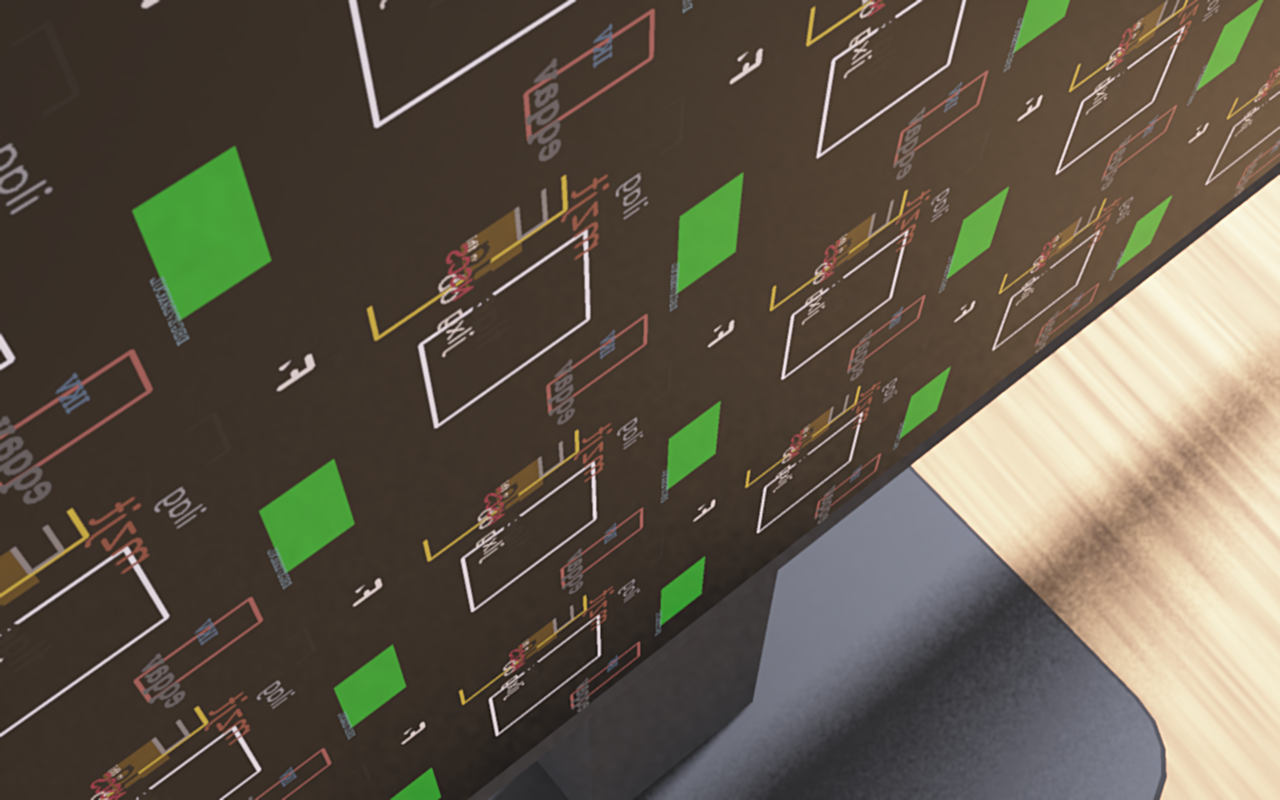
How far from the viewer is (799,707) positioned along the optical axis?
51.1 centimetres

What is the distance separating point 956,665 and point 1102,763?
4.6cm

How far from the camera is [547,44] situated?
18.2 centimetres

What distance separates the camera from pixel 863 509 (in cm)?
53.8

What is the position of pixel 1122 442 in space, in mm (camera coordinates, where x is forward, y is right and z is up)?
(559, 142, -13)

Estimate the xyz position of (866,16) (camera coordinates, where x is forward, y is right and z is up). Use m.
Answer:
(0.225, 0.027, 0.046)

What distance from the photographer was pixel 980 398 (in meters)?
0.397

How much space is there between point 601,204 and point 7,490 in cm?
7.3

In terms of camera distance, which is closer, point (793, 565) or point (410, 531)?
point (410, 531)

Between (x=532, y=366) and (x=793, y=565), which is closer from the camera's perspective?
(x=532, y=366)

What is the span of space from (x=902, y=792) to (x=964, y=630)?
5.0 cm

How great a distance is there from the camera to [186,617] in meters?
0.219

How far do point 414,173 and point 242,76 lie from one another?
0.101 feet

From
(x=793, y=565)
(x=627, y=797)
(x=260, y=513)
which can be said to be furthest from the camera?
(x=793, y=565)

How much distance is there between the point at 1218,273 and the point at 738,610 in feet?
0.780

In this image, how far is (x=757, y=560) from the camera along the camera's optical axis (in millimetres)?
370

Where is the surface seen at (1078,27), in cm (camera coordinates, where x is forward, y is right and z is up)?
(27.5, 6.4, 5.4)

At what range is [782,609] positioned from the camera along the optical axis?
524 mm

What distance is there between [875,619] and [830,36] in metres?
0.320

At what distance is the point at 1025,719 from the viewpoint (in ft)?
1.673

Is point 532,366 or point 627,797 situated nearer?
point 532,366

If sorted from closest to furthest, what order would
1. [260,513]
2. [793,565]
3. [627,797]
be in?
[260,513], [627,797], [793,565]

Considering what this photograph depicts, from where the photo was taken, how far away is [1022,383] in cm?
56.8
